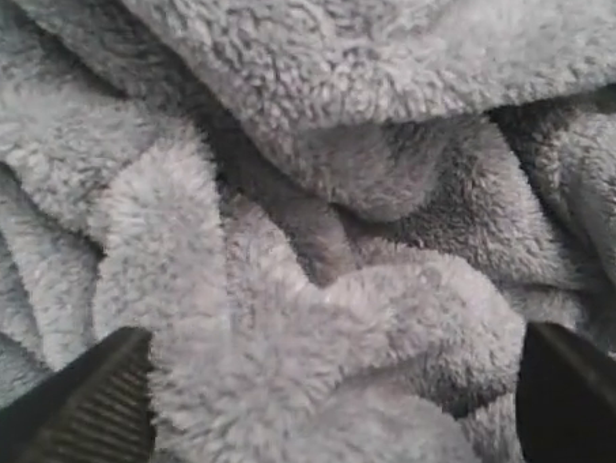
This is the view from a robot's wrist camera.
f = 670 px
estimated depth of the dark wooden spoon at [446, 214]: Dark wooden spoon not found.
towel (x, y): [351, 196]
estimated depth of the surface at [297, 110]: 5 inches.
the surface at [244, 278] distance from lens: 5 inches.
